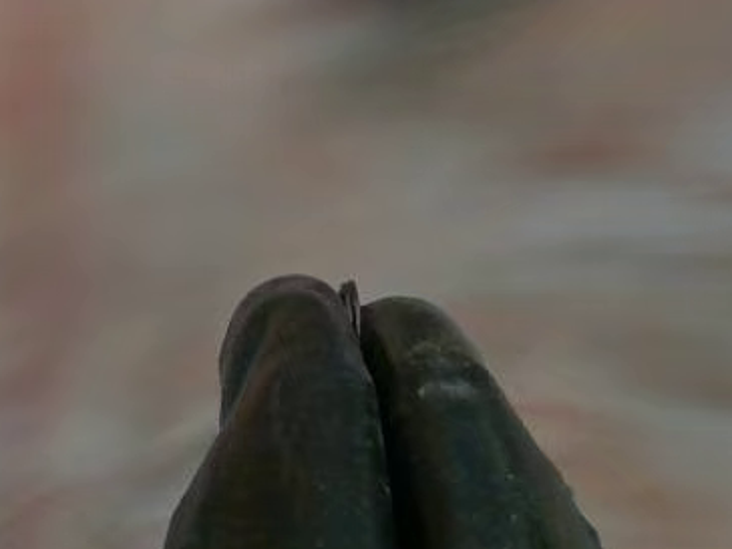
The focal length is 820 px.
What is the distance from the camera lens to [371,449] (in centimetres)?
6.4

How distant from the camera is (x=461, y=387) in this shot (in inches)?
2.76

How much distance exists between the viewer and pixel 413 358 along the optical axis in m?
0.074

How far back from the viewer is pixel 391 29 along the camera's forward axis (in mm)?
178

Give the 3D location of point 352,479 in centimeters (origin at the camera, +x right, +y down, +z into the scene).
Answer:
(-0.1, 1.5, 6.0)

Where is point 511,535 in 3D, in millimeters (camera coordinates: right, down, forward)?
(10, 18, 58)

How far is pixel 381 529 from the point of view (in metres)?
0.058

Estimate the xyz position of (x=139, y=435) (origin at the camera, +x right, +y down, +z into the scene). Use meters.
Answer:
(-0.094, 0.066, 0.330)

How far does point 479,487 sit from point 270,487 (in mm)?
15

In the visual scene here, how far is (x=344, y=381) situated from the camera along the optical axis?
2.71 inches

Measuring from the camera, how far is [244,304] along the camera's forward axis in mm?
95

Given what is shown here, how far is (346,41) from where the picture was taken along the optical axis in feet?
0.600

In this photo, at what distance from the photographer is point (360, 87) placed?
7.50 inches
